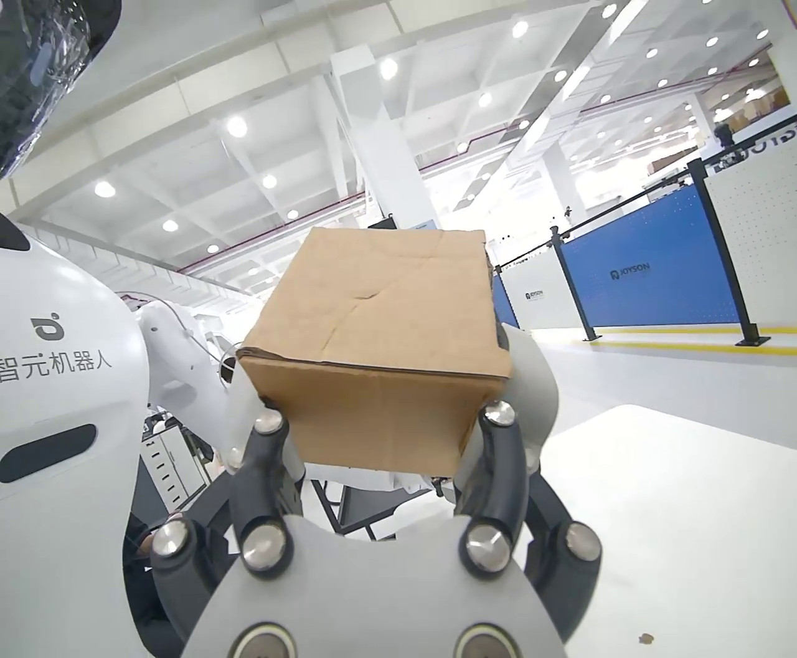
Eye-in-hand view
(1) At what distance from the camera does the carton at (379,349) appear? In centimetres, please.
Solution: 8.8
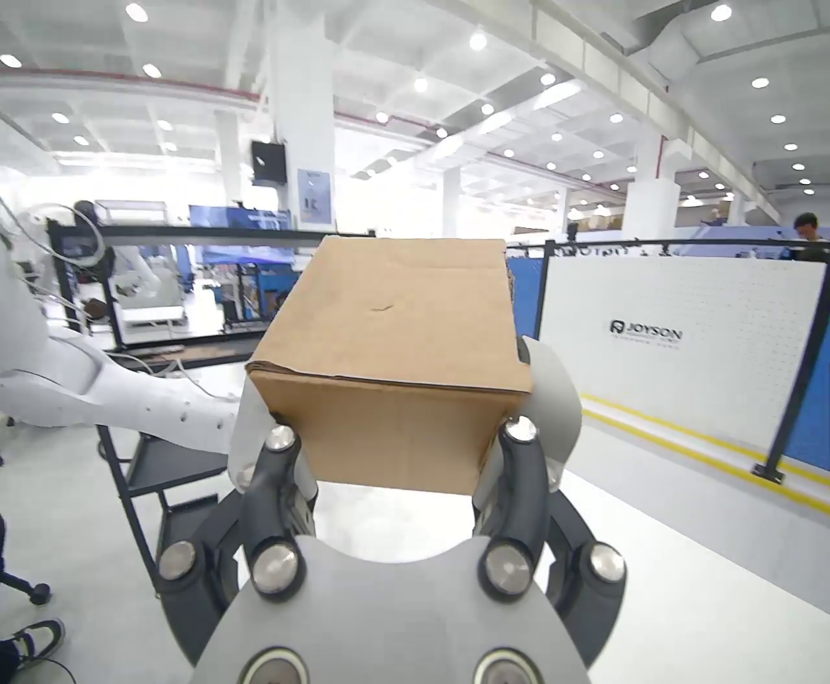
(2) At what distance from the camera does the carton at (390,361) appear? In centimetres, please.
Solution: 8.7
